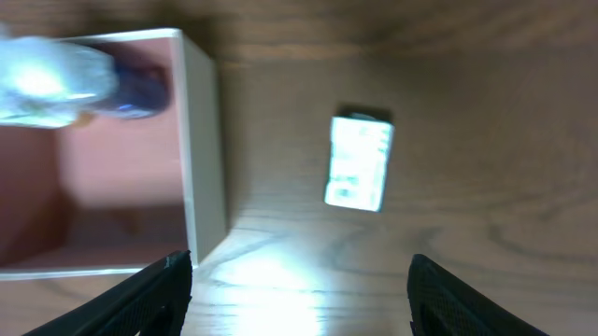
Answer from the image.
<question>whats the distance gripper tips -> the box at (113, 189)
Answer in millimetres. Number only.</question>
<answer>313</answer>
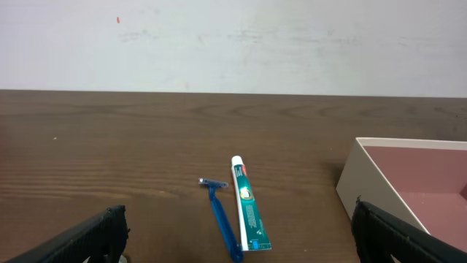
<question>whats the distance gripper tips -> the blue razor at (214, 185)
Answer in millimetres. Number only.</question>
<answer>246</answer>
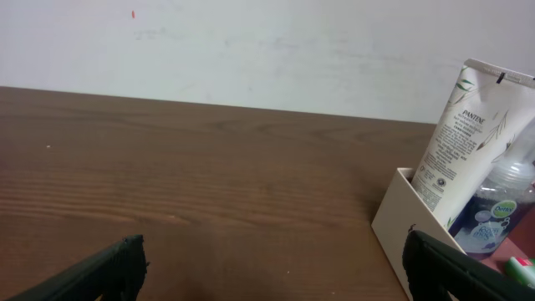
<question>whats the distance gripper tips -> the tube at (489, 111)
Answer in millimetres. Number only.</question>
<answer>225</answer>
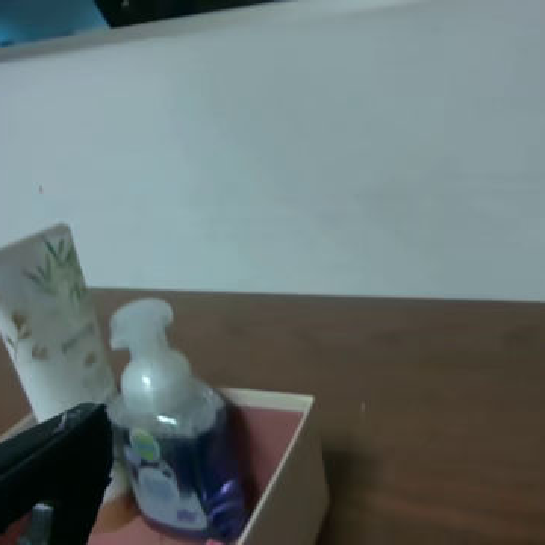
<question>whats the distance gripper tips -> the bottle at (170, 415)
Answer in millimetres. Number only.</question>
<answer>217</answer>
